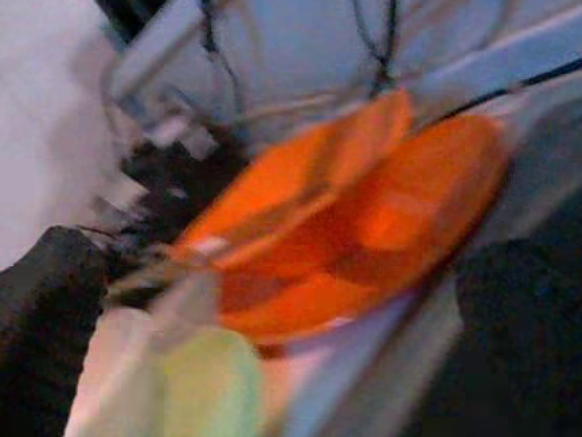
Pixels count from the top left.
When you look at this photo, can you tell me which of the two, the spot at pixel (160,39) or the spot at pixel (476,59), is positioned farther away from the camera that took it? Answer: the spot at pixel (160,39)
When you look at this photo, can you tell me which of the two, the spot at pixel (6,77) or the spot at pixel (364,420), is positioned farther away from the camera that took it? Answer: the spot at pixel (6,77)
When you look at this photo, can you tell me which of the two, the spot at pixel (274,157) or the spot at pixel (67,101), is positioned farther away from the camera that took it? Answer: the spot at pixel (67,101)
